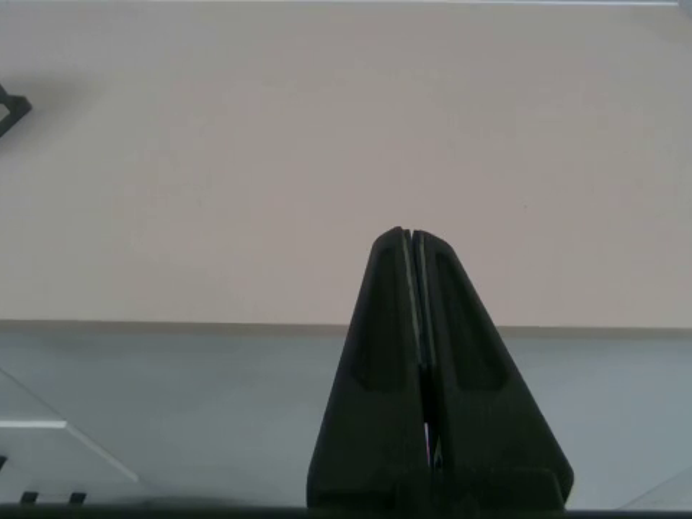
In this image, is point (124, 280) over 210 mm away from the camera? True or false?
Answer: true
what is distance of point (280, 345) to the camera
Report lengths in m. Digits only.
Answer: 0.398
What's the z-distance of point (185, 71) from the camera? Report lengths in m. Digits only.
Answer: 0.620
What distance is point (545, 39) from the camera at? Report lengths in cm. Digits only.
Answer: 66.8
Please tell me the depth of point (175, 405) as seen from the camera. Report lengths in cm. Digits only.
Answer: 52.4
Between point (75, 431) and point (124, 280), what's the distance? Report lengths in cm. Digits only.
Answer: 31.8
